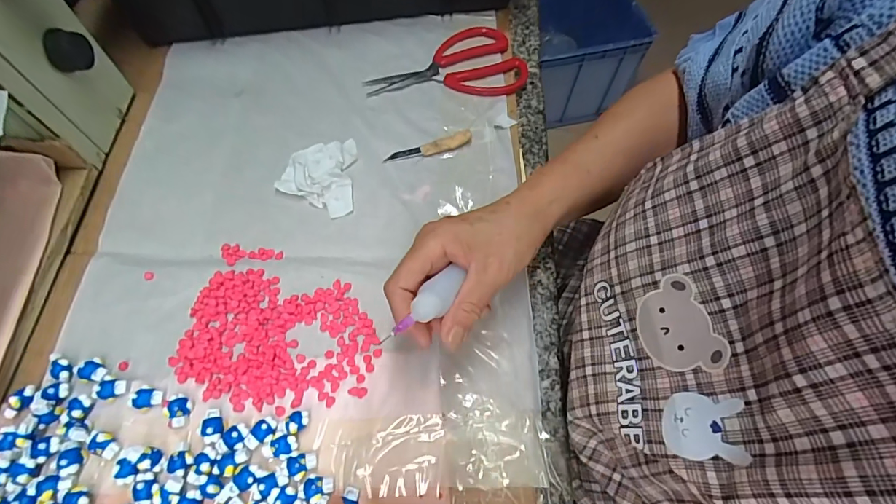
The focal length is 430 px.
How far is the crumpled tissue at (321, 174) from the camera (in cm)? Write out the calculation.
Opposite edges: (274, 183), (352, 183)
Physical size across the line of sight ~ 6.9 cm
Size in pixels = 352 - 274 = 78 px
Distance = focal length * physical size / size in pixels = 430 * 6.9 / 78 = 38.0 cm
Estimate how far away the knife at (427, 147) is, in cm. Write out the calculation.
Opposite edges: (383, 162), (471, 133)
Physical size across the line of sight ~ 8.5 cm
Size in pixels = sqrt((471 - 383)**2 + (162 - 133)**2) = 93 px
Distance = focal length * physical size / size in pixels = 430 * 8.5 / 93 = 39.3 cm
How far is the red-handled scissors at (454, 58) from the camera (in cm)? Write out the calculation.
Opposite edges: (364, 82), (527, 81)
Physical size across the line of sight ~ 17.2 cm
Size in pixels = sqrt((527 - 364)**2 + (82 - 81)**2) = 163 px
Distance = focal length * physical size / size in pixels = 430 * 17.2 / 163 = 45.4 cm
